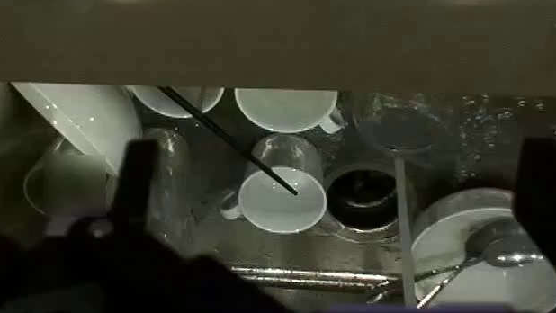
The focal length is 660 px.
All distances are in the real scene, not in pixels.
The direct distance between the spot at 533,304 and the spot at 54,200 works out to 21in.
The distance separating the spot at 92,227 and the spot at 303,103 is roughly 20in.
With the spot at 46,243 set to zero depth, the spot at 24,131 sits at 22in.
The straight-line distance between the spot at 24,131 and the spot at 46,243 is 24in.
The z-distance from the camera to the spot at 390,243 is 31in.
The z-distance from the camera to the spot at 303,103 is 24in.
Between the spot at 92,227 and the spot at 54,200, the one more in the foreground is the spot at 92,227.
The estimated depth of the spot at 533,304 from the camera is 29in.
